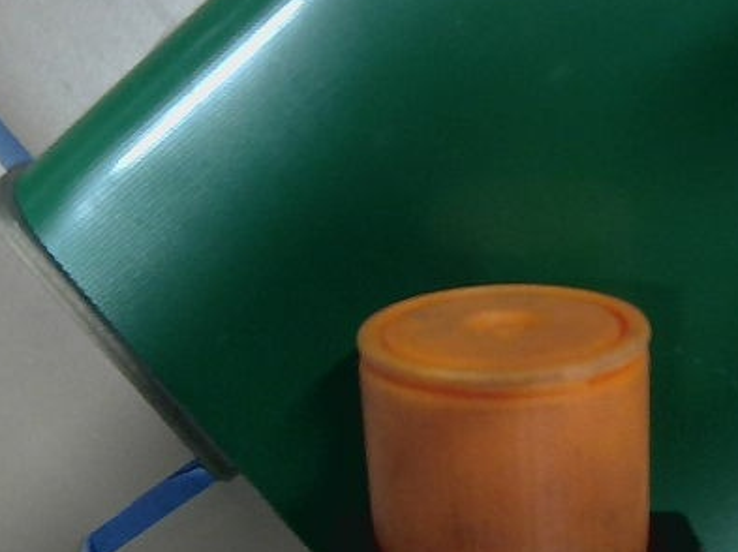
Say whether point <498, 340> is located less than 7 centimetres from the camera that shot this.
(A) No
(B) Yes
A
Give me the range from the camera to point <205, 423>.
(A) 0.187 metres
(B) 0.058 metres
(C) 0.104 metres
A
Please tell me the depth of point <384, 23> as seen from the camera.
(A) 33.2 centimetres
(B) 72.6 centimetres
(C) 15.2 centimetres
C
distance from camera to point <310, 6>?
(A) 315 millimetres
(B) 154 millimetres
B
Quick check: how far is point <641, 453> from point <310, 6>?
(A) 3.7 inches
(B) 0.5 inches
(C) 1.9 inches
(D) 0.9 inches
A
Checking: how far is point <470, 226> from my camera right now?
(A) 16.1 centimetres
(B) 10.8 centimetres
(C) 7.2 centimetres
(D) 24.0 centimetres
A
